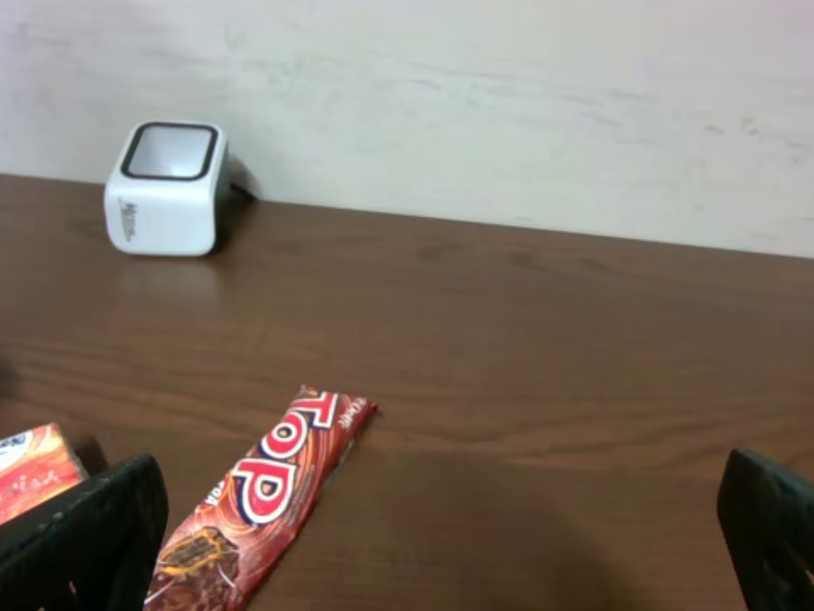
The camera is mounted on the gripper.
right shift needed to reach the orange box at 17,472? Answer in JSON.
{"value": false}
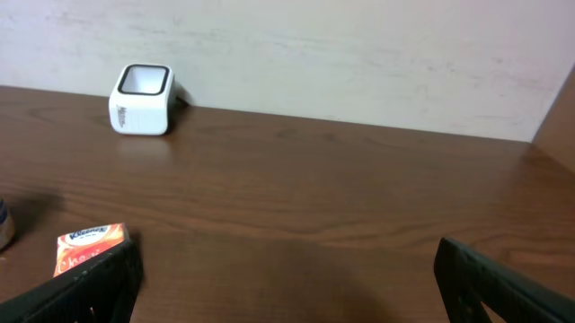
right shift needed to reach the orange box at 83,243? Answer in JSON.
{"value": false}
